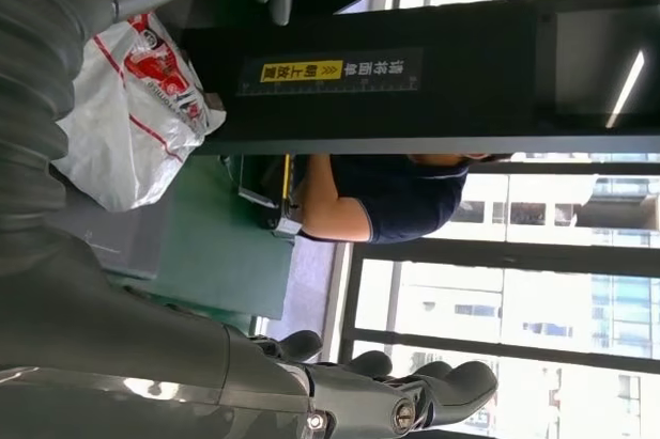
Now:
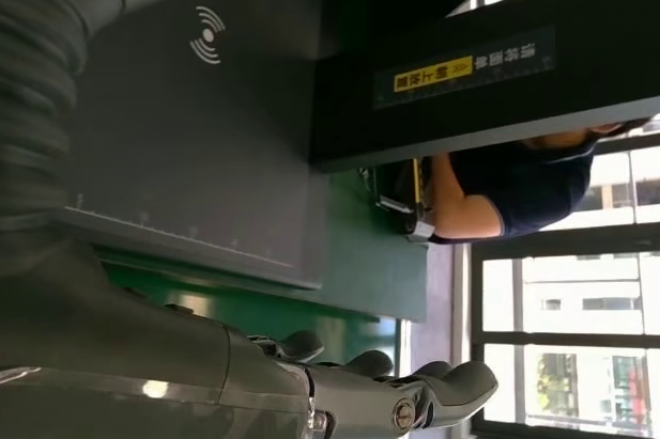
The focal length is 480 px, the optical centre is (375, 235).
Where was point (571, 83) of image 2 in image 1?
[430, 108]
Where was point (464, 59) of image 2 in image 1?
[335, 62]
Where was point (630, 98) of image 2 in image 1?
[479, 133]
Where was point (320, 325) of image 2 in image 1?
hidden
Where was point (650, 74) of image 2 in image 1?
[500, 113]
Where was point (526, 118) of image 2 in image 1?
[384, 134]
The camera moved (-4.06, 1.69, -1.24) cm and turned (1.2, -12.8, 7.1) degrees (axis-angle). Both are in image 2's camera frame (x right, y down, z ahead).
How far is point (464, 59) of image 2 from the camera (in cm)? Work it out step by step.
Same point in image 1: (335, 62)
Lens distortion: small
Corrected for the turn = (335, 62) rotated by (-1.2, 12.8, -7.1) degrees = (422, 73)
Disparity in x = 422 - 464 = -42 px
Pixels from centre = 422 - 375 = 47 px
Depth = (focal length * move right - pixels from centre * move ahead) / disparity = (480 * (-4.06) - 47 * (-1.24)) / (-42) = (-1948.8 - (-58.28)) / (-42) = -1890.52 / (-42) = 45.0 cm
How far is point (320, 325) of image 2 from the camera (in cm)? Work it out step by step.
Same point in image 1: hidden, so can't triangulate
Depth: about 62.9 cm
